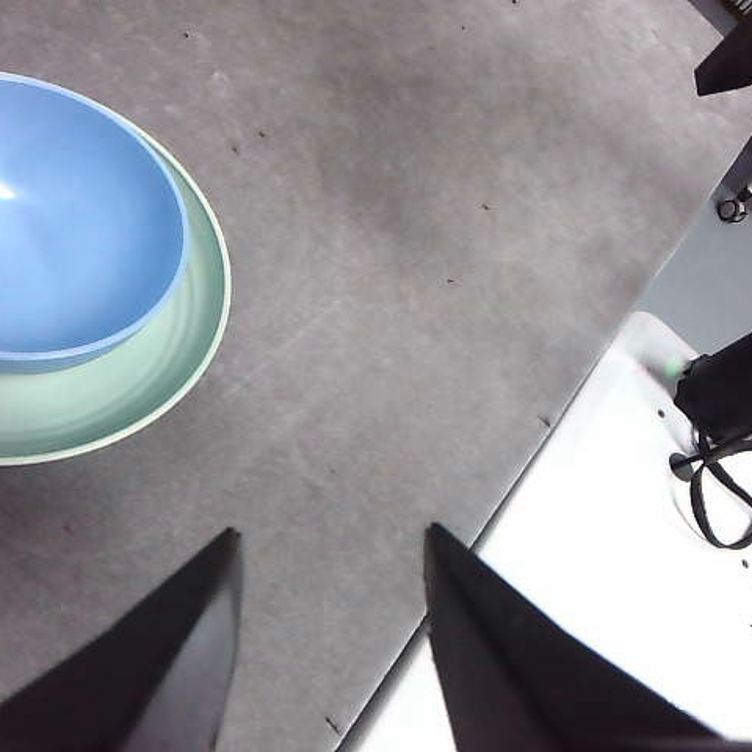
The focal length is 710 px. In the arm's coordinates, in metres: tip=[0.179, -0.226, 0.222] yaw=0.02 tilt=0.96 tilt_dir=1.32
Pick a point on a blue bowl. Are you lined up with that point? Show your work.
Blue bowl: at (5, 220)
Where the gripper would land if lowered straight down: (155, 702)
Offset right in the image ~ -0.095 m
Offset up in the image ~ 0.182 m
Image right, in the arm's axes = (cos(yaw), sin(yaw)) = (cos(0.02), sin(0.02)) = (1.000, 0.020)
Image up, in the arm's axes = (-sin(yaw), cos(yaw)) = (-0.020, 1.000)
Move = offset right * image right + offset up * image up = -0.095 * (1.000, 0.020) + 0.182 * (-0.020, 1.000) = (-0.099, 0.180) m
Goal = tip + move = (0.179, -0.226) + (-0.099, 0.180) = (0.080, -0.046) m
Length of the move = sqrt((-0.099)**2 + 0.180**2) = 0.205 m
Lined up (within 0.02 m)? 0.205 >= 0.02, so no
